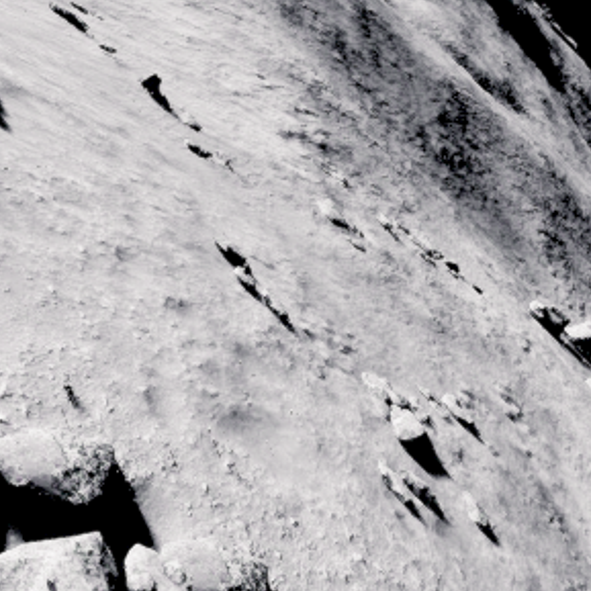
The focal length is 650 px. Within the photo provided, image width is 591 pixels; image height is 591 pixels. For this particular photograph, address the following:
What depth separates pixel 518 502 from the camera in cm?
1425

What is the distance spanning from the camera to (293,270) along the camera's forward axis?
1497cm

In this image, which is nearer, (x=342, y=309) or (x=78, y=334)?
(x=78, y=334)

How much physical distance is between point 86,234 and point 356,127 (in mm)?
35883

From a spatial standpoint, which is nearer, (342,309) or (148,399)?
(148,399)

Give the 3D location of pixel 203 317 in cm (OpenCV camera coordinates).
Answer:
(-135, 31, 931)

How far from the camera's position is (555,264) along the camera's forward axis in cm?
7497

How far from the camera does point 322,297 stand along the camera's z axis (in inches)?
594

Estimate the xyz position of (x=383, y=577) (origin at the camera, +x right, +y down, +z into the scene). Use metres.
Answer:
(0.91, 3.01, 7.23)

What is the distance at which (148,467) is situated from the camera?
5929 millimetres

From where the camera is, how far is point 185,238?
11.5 meters

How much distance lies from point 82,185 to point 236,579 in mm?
6847

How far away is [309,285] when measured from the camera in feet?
49.5

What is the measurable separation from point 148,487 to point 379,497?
4182 millimetres

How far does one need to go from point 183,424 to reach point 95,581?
308 centimetres

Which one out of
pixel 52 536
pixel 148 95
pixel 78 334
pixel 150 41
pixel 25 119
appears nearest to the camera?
pixel 52 536

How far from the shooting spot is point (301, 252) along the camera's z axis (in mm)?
16739

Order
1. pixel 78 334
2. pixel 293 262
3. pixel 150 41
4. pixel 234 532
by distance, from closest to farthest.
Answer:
pixel 234 532 → pixel 78 334 → pixel 293 262 → pixel 150 41

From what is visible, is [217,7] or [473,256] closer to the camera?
[217,7]

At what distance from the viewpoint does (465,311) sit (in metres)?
26.3

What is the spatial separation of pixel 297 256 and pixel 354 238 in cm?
698

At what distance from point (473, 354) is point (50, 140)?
1579 cm

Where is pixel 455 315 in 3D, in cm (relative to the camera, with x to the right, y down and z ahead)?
(568, 70, 2441)
